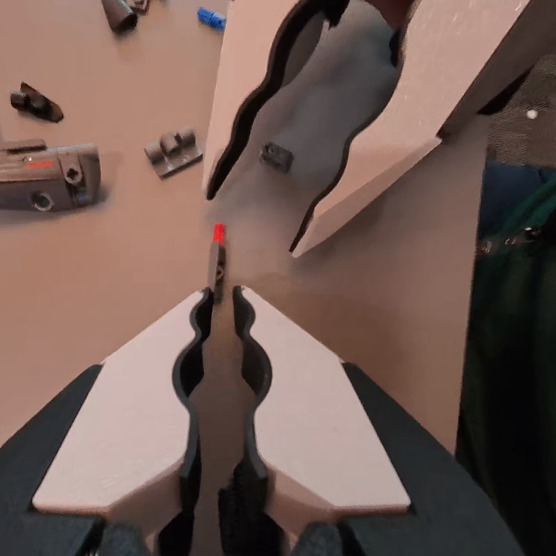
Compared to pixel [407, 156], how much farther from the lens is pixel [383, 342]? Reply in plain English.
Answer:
About 0.048 metres further away.
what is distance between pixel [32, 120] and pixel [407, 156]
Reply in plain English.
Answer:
Estimated: 0.167 metres.
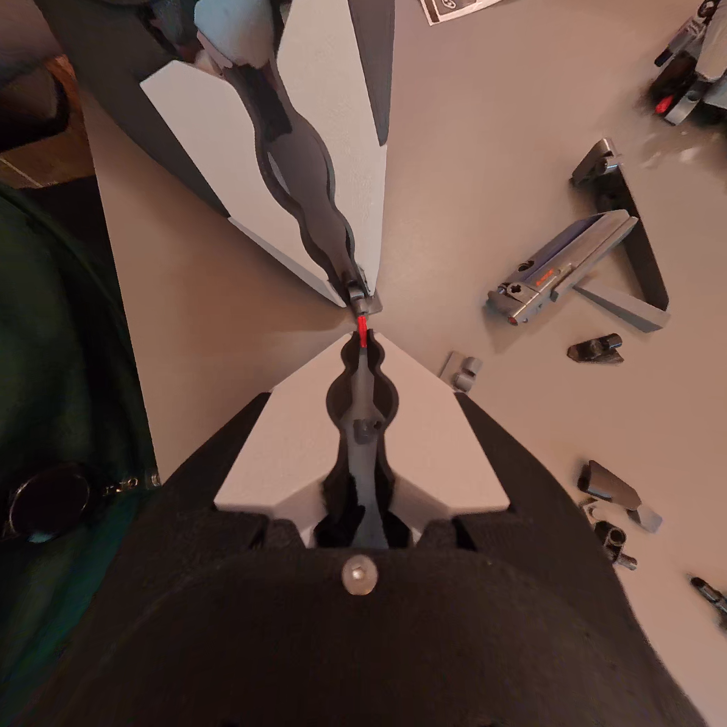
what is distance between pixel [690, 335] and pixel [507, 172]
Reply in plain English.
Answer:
Estimated: 0.124 metres.
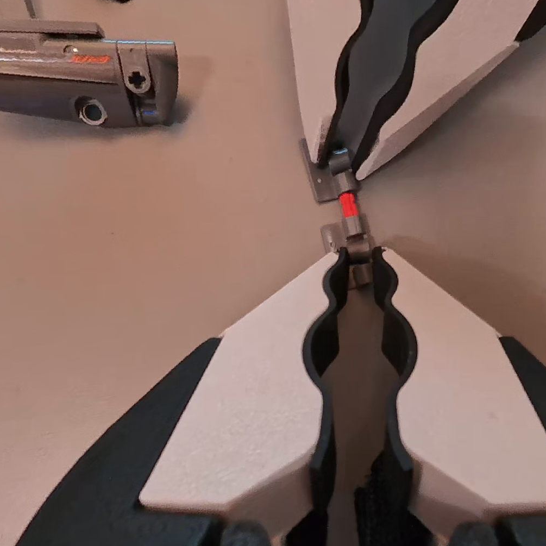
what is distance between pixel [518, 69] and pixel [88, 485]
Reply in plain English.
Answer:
Estimated: 0.192 metres.
